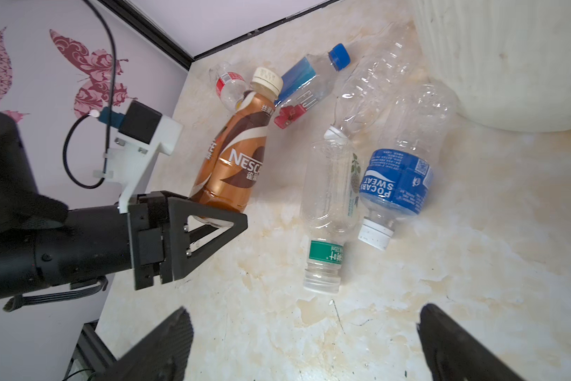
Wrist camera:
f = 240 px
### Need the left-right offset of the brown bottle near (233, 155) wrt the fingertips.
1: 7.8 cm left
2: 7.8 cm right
1: 7.8 cm left

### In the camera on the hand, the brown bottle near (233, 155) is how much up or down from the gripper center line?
0.5 cm up.

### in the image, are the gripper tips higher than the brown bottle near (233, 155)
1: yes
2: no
2: no

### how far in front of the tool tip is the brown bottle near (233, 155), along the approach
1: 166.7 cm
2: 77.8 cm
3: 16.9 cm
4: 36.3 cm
3: 16.9 cm

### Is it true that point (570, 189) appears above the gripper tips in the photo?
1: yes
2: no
1: yes

